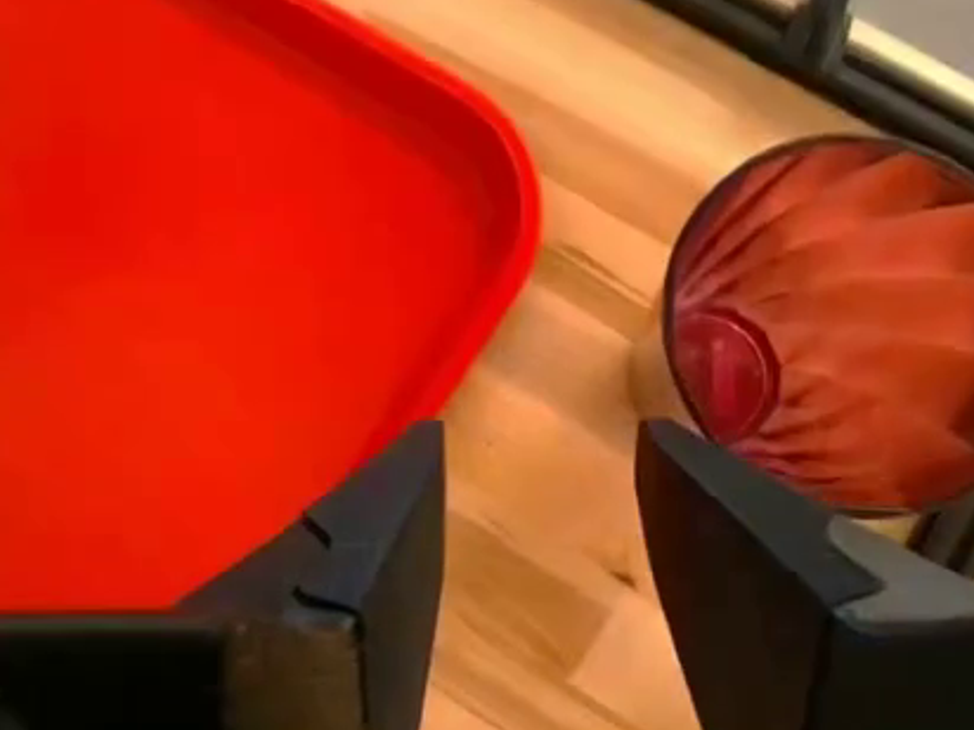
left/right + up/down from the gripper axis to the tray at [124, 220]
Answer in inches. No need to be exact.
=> To center the tray at [124, 220] on the tool axis, the gripper moves 7 in to the left and 1 in down.
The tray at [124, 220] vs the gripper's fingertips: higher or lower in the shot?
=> In the shot, the tray at [124, 220] appears higher than the gripper's fingertips.
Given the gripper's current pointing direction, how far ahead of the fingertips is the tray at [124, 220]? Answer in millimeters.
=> Only counting the approach direction, the tray at [124, 220] is forward of the fingertip plane by 248 mm.
